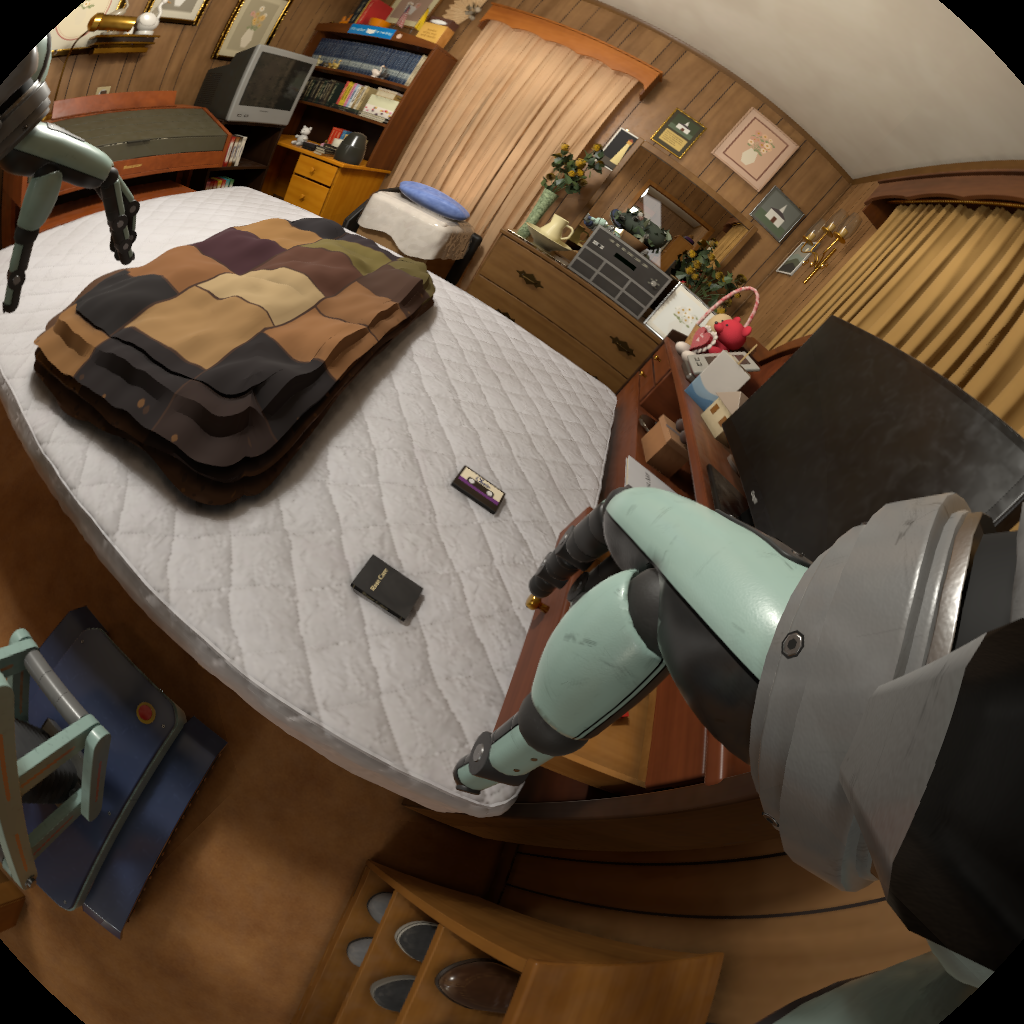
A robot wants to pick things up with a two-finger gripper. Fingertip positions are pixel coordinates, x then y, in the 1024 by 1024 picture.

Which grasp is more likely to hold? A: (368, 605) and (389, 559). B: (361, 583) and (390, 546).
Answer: A

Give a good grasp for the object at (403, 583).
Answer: [[373, 609], [401, 566]]

